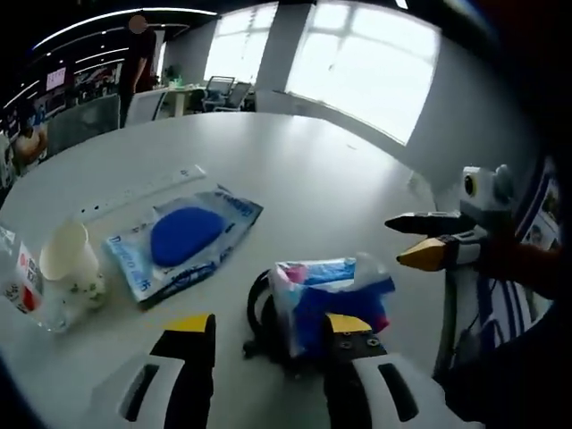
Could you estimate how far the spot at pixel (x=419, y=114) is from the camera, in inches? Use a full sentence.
In this image, the depth of the spot at pixel (x=419, y=114) is roughly 45.3 inches.
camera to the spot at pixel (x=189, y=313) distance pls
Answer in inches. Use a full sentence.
From the lens, the spot at pixel (x=189, y=313) is about 6.8 inches away.
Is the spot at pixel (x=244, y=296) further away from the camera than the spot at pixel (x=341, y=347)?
Yes.
